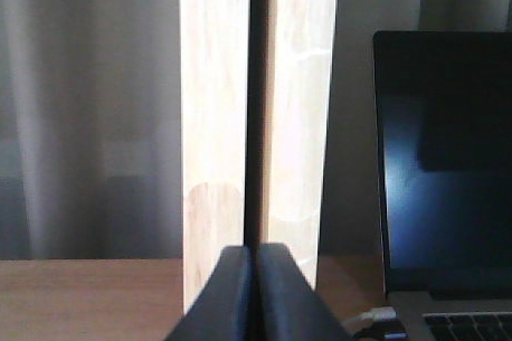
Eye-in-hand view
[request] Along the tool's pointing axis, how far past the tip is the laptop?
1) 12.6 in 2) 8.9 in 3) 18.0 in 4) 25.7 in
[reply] 1
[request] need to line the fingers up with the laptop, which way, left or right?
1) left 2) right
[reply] 2
